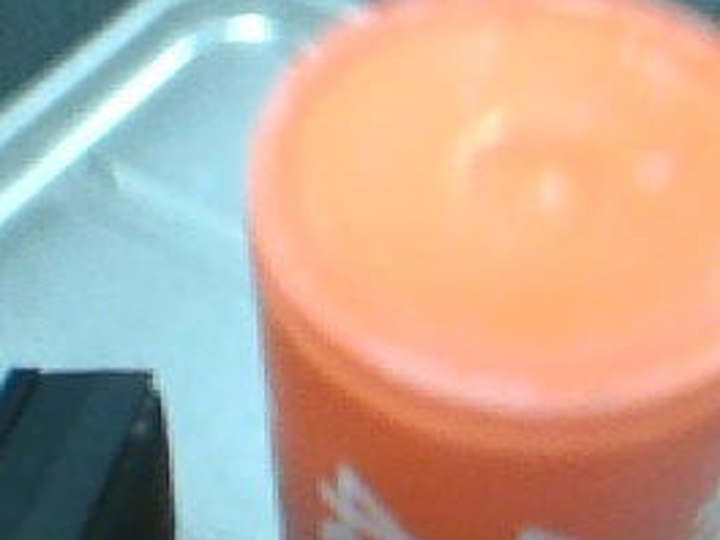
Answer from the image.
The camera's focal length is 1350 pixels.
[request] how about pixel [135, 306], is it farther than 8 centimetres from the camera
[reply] yes
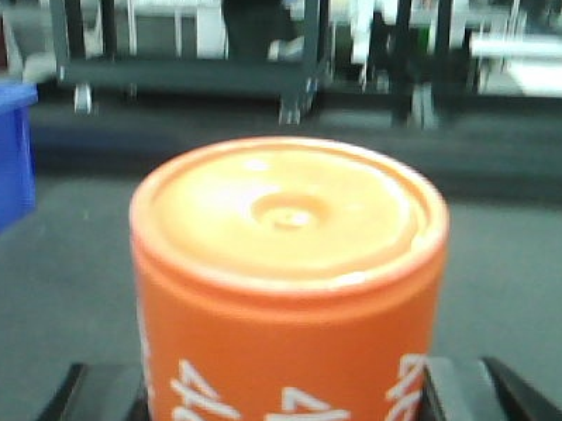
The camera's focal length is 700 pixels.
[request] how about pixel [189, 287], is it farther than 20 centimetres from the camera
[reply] no
